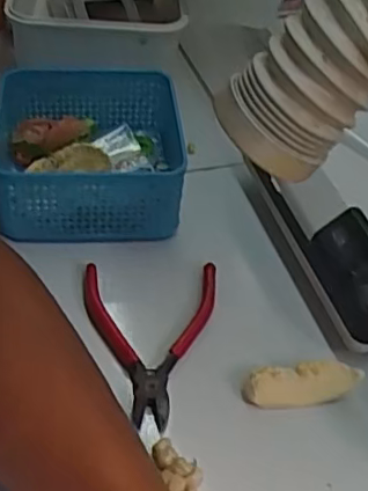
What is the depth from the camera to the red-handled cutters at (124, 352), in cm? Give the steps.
Edges: (88, 264), (162, 433)
Actual span parallel to the image plane ≈ 11.7 cm
Span in the image = √((162 - 88)² + (433 - 264)²) = 184 px
Focal length ≈ 690 px
Distance = focal length × actual span / span in the image = 690 × 11.7 / 184 = 43.9 cm
